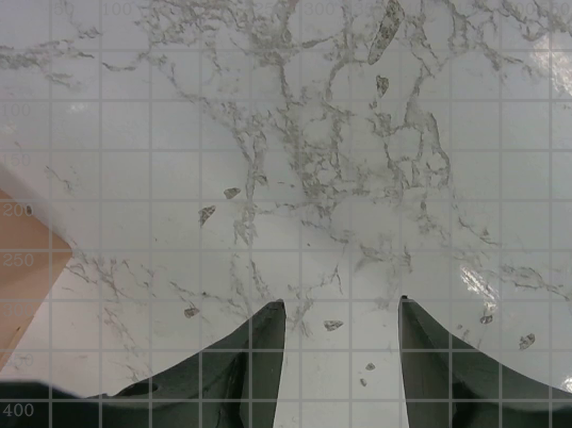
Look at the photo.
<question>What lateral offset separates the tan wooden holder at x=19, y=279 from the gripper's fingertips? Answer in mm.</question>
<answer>167mm to the left</answer>
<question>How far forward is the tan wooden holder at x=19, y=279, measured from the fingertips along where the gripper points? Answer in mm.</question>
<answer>around 47mm</answer>
